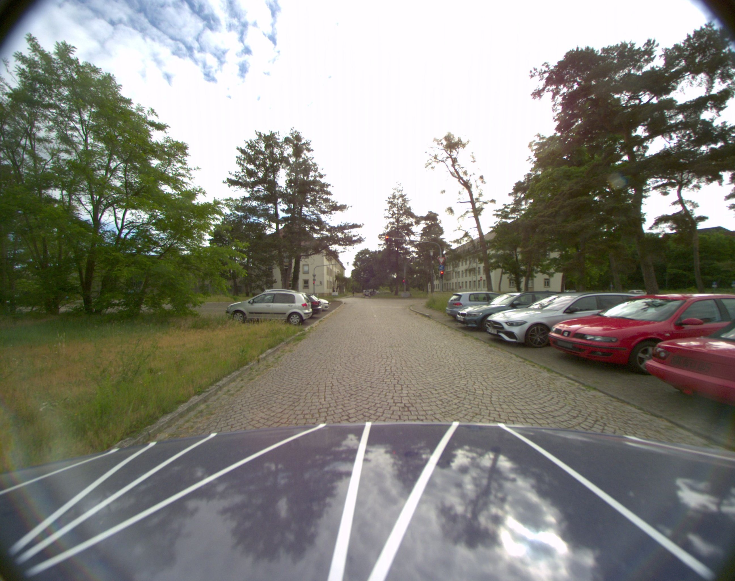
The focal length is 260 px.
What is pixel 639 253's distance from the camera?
13.9 metres

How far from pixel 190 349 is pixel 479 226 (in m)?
30.6

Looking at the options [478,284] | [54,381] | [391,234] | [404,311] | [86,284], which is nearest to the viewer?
[54,381]

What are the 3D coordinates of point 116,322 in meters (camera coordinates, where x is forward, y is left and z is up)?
(9.00, 8.79, -1.03)

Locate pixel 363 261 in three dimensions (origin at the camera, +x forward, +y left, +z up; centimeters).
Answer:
(7022, 158, 871)

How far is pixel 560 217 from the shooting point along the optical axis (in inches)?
505

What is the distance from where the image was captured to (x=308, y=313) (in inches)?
465

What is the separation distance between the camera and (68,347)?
685cm

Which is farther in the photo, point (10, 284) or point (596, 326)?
point (10, 284)

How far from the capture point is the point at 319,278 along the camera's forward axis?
60.2 m

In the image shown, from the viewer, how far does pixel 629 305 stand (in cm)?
582

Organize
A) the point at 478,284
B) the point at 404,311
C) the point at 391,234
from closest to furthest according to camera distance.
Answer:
1. the point at 404,311
2. the point at 391,234
3. the point at 478,284

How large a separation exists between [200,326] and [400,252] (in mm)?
47544

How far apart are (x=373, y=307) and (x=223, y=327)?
16.1m

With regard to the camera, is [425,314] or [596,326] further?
[425,314]

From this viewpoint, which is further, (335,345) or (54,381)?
(335,345)

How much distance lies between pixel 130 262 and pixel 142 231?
1.32 m

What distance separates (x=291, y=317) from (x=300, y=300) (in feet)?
2.79

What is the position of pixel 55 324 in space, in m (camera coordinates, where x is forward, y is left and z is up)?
(8.49, 10.30, -1.03)

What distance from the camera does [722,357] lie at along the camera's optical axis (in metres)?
3.29

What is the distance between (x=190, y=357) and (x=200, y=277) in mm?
6276

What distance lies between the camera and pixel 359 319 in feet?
48.0

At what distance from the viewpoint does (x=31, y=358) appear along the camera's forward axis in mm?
5861
